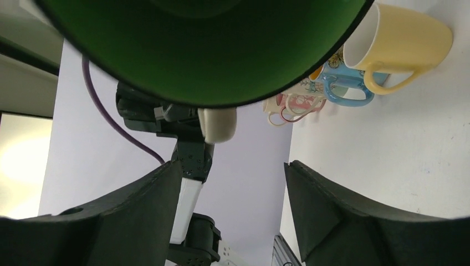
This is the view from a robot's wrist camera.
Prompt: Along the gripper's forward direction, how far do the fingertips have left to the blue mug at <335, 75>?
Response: About 24.4 centimetres.

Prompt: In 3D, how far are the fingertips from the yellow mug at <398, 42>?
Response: My estimate: 26.8 centimetres.

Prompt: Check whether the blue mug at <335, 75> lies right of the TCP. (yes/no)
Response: yes

